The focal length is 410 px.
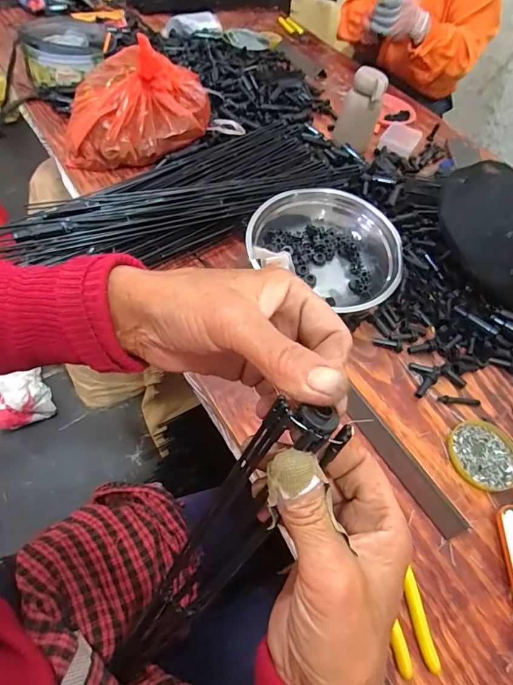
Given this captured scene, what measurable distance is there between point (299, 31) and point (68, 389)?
1.344 m

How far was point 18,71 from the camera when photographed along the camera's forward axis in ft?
2.831

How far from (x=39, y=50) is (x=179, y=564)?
37.73 inches

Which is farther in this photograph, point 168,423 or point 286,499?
point 168,423

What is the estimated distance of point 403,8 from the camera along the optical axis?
1.115m

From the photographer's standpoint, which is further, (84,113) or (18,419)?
(18,419)

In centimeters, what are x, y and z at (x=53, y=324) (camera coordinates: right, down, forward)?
(-12.3, -1.1, 24.9)

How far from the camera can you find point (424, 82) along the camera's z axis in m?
1.277

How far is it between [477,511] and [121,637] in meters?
0.425

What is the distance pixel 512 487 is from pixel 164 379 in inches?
36.67

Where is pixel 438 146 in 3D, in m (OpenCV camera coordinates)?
(0.425, -0.458, 0.959)

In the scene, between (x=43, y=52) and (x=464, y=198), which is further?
(x=43, y=52)

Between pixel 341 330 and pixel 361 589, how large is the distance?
0.117m

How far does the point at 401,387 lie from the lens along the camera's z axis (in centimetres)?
54.2

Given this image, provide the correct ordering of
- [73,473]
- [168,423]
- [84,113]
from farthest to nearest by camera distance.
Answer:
[168,423] > [73,473] > [84,113]

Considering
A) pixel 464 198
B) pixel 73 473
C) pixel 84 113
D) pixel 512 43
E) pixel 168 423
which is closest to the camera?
pixel 464 198

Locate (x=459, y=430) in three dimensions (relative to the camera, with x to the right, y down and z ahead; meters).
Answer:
(0.253, 0.110, 0.511)

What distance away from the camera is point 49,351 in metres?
0.280

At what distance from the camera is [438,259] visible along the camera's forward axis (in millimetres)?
675

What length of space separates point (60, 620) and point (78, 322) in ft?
1.226

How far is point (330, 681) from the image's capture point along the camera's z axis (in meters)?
0.171

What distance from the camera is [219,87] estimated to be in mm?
882

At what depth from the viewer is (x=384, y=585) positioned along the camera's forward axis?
0.631 feet
